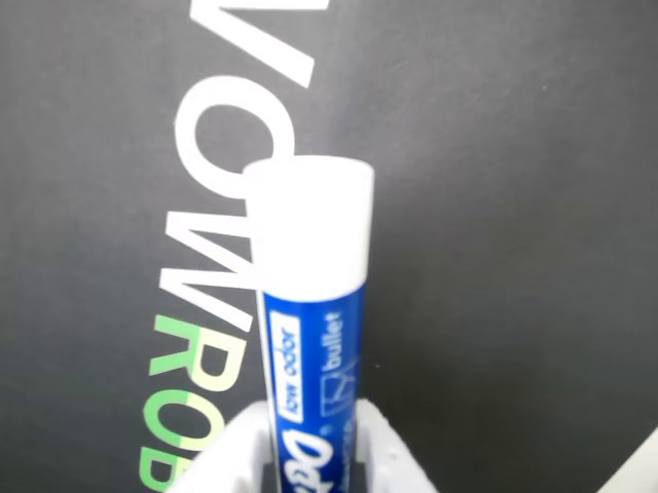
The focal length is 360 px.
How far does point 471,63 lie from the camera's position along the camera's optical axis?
104 millimetres

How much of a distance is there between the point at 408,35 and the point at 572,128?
5.7cm

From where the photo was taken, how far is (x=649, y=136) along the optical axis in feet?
0.350

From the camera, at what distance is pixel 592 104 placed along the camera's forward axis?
0.105 m

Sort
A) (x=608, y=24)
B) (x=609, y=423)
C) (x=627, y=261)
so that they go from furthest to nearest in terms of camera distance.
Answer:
(x=609, y=423) → (x=627, y=261) → (x=608, y=24)

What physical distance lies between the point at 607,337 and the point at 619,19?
107 mm

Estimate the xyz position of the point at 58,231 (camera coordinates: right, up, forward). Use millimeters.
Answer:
(-104, 8, 138)

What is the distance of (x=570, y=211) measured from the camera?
11.8 centimetres

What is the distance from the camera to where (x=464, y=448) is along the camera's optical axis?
0.531 ft

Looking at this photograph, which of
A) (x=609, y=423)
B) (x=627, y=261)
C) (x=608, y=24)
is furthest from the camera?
(x=609, y=423)

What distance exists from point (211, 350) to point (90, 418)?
0.269ft

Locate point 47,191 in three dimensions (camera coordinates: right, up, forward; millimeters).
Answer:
(-103, 22, 131)

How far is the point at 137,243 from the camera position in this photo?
5.38 inches

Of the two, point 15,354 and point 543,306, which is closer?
point 543,306

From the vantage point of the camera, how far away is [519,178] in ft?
0.377

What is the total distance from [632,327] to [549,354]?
0.100ft

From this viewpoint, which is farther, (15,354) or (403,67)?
(15,354)

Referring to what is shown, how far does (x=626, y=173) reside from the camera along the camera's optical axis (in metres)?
0.111

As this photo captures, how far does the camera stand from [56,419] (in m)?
0.179

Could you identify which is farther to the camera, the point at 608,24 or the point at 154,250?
the point at 154,250

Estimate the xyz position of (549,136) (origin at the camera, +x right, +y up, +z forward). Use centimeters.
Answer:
(6.8, 3.5, 10.9)

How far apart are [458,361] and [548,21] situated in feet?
0.387

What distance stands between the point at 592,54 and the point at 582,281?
0.073m
